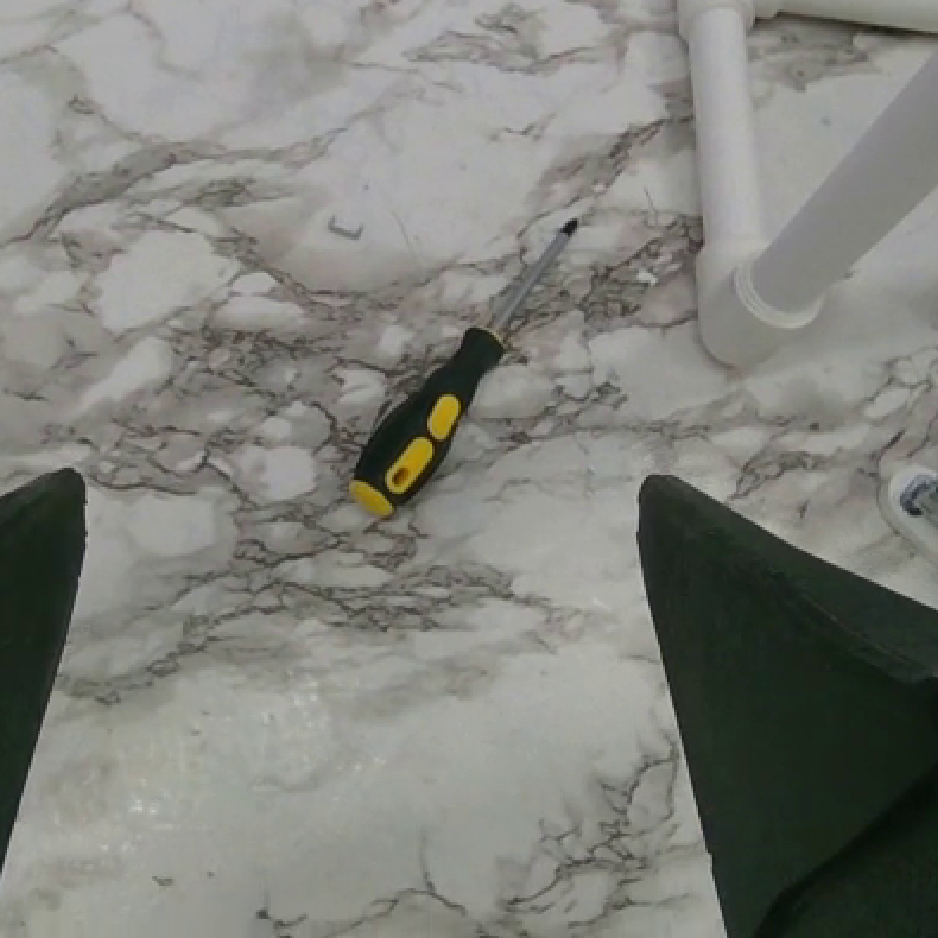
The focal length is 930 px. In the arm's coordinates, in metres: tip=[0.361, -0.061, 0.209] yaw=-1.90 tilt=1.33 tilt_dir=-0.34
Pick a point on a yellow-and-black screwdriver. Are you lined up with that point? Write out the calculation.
Yellow-and-black screwdriver: pixel (402, 457)
Going straight down, the gripper lands at: (349, 681)
Gap right in the picture ≈ 0.017 m
Gap up in the picture ≈ 0.073 m
Picture right, in the arm's axes = (cos(yaw), sin(yaw)) = (cos(-1.90), sin(-1.90)) = (-0.323, -0.946)
Picture up, in the arm's axes = (-sin(yaw), cos(yaw)) = (0.946, -0.323)
Move = gap right · picture right + gap up · picture up = 0.017 · (-0.323, -0.946) + 0.073 · (0.946, -0.323) = (0.064, -0.040) m
Target = tip + move = (0.361, -0.061) + (0.064, -0.040) = (0.425, -0.101) m
Distance to move = √(0.064² + (-0.040)²) = 0.075 m
Lined up (within 0.02 m)? 0.075 ≥ 0.02, so no
